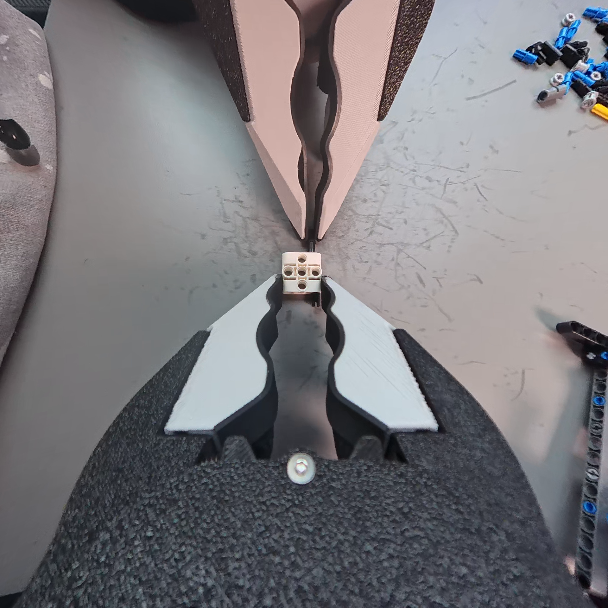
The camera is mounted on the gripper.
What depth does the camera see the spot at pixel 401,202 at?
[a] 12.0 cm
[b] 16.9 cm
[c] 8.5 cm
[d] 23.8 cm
b
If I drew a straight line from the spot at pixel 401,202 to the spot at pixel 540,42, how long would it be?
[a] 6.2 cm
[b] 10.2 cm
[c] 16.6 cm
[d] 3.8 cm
c
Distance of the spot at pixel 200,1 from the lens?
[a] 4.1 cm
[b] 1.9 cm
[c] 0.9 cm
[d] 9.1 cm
d
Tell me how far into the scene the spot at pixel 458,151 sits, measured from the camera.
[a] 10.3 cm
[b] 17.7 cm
b
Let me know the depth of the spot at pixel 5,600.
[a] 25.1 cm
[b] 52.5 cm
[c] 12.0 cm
c
